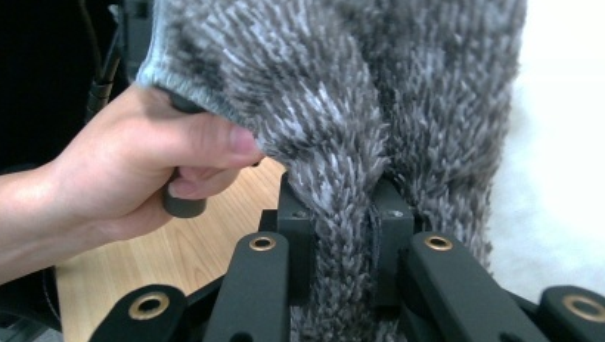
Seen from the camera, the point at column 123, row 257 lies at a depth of 30 centimeters.
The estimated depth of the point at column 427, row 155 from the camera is 8 centimeters.
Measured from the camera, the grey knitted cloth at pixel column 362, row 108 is 7 centimeters away.
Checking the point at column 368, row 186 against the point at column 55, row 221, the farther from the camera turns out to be the point at column 55, row 221.
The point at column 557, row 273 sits 18 centimeters from the camera.
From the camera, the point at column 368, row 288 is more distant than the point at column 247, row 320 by 3 centimeters.
